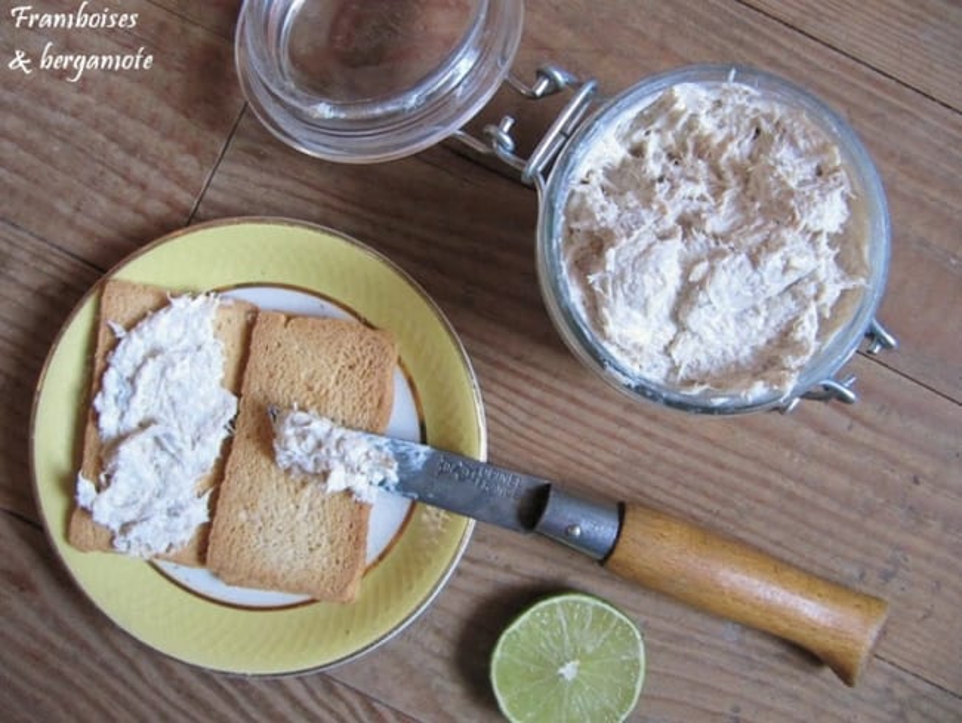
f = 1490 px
est. distance the yellow plate at x=409, y=548 to the knife at x=651, y=553 (millimeters) = 78
the toast slice at x=126, y=316 / the creamy spread in jar at x=714, y=242 distance (millimeters) = 188
depth of the yellow plate at x=409, y=548 (millimeters) = 479
range to the creamy spread in jar at x=714, y=242 (millimeters) = 422
camera-to-knife at x=651, y=553 distance (millimeters) = 465
the toast slice at x=126, y=316 distance from viewpoint (millimeters) = 475
